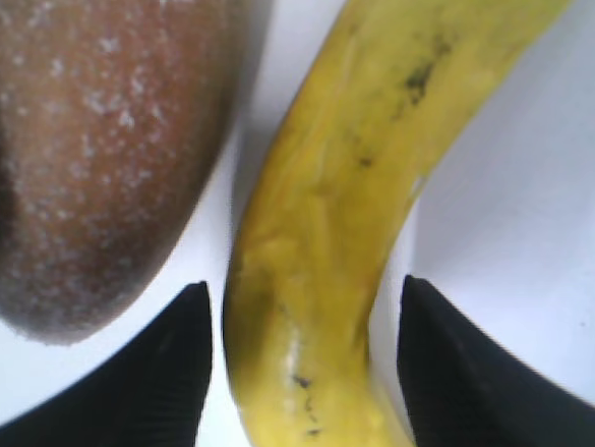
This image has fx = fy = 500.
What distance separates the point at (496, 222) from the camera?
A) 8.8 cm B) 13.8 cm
B
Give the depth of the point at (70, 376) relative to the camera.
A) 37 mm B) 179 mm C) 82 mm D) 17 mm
B
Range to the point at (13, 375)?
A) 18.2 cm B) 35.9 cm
A
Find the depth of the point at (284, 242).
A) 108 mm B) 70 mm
A
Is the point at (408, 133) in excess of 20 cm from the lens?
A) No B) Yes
A
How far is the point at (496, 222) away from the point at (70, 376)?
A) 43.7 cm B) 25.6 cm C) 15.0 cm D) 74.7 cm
C
